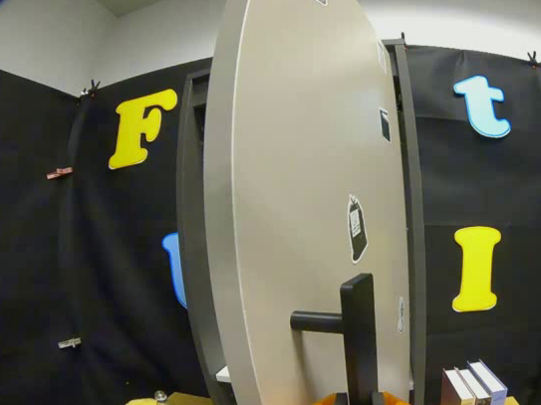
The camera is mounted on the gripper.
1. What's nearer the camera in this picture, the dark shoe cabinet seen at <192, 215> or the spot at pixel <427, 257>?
dark shoe cabinet seen at <192, 215>
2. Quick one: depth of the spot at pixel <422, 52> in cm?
89.7
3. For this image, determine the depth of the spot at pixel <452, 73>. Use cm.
86.6
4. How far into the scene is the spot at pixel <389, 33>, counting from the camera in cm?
95.6
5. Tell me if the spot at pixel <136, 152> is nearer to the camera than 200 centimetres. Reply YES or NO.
YES
